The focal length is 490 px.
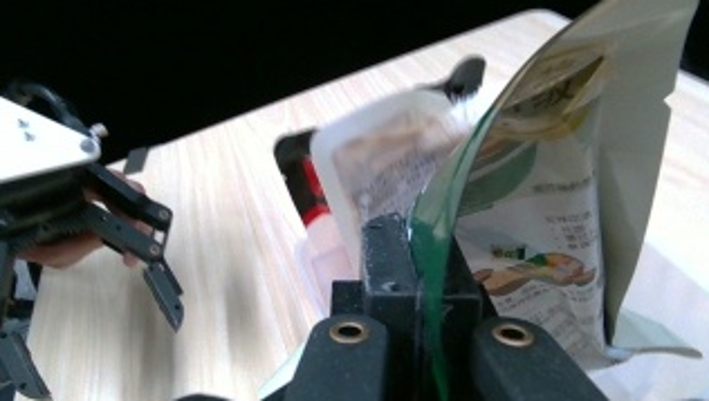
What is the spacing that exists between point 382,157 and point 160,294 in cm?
15.5

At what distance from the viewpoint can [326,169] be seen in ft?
0.636

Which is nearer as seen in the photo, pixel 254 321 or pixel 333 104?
pixel 254 321

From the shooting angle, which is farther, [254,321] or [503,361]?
[254,321]

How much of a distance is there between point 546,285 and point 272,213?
0.999 ft

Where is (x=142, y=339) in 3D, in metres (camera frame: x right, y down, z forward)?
(-0.153, 0.101, 0.348)

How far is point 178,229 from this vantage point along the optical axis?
1.422ft

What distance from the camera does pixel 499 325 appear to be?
0.072m

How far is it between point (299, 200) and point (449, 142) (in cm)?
9.1

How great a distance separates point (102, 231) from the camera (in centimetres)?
28.3

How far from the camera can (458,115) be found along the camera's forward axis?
0.203 metres

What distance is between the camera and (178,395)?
0.306m

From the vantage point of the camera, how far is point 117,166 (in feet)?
1.771

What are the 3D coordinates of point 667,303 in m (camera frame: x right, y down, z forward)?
(0.137, 0.045, 0.210)

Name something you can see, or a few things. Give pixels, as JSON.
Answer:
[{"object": "pouch", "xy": [553, 207]}]

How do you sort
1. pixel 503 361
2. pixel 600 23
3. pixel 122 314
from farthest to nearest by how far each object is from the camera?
pixel 122 314 → pixel 600 23 → pixel 503 361

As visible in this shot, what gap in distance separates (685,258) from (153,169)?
1.579 ft

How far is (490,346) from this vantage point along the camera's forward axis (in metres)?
0.067
